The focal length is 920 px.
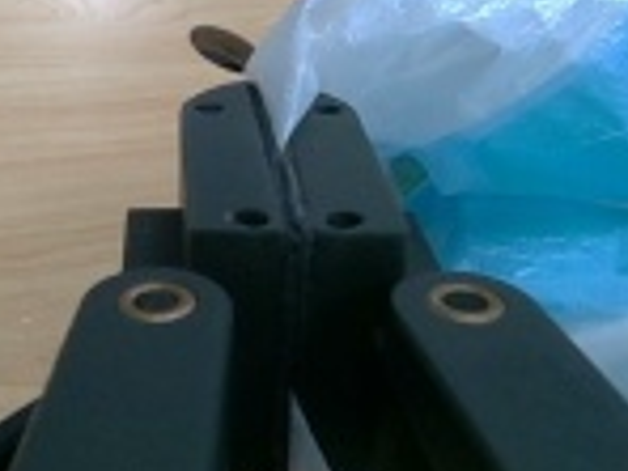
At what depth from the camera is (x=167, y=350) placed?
0.069 metres

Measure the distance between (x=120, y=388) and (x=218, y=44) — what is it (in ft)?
1.668

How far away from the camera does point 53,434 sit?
61 millimetres

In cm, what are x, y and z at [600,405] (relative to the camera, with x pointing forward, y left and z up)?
(6.9, -2.0, -1.2)

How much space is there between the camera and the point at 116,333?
70 mm

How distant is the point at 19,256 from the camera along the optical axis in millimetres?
354

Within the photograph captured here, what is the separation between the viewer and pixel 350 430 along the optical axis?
9.4cm

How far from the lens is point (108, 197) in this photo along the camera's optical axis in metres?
0.404

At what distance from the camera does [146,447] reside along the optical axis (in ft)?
0.200

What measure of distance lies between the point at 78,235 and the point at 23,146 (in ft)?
0.186

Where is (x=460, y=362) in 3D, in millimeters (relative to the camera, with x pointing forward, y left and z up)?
(72, -11, -9)

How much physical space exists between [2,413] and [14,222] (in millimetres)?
95

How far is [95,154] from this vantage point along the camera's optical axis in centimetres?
42.3

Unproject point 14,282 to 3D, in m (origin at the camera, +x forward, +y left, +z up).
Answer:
(0.343, 0.115, -0.018)

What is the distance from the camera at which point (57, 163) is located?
0.406m
